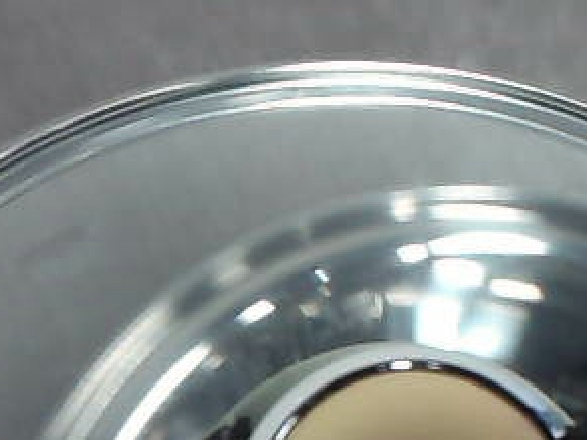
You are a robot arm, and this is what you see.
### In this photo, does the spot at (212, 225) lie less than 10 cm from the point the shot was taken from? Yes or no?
no

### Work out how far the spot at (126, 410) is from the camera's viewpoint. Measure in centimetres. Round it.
The depth is 18 cm.

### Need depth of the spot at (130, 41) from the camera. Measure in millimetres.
About 544 mm.

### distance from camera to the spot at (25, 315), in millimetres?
Approximately 195 mm.

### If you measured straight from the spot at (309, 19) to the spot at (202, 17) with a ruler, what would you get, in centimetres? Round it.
Roughly 6 cm.

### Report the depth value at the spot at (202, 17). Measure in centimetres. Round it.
Around 55 cm.

